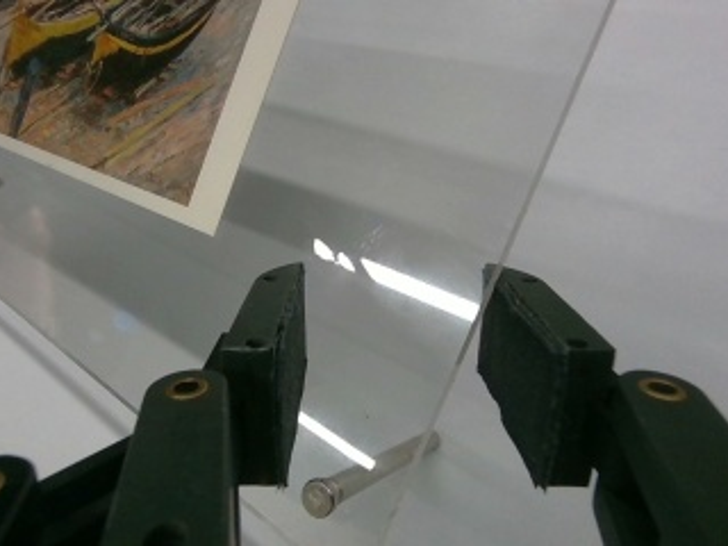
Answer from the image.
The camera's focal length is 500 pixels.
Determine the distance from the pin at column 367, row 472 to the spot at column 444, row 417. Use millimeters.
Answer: 31 mm
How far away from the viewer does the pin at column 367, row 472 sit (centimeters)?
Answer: 15.7 cm
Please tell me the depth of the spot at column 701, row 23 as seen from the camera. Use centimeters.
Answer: 28.6 cm
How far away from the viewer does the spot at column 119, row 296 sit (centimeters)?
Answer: 22.3 cm
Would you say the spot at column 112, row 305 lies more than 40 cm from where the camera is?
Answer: No
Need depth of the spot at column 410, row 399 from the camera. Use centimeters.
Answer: 17.0 cm
